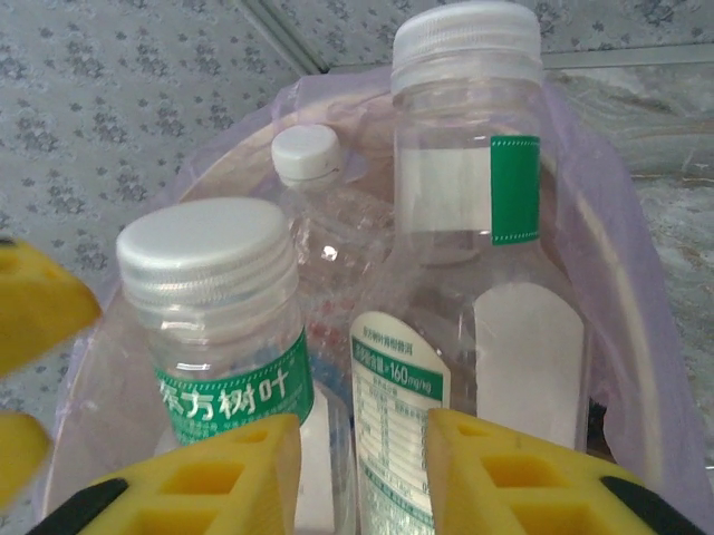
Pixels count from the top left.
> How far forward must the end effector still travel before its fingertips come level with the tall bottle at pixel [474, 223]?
3.3cm
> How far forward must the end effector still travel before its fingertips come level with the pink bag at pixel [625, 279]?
2.1cm
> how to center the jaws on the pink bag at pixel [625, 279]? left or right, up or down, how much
right 6.1cm, then up 2.6cm
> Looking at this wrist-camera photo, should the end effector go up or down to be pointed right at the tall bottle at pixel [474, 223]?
up
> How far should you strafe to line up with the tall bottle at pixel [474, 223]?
right 2.8cm
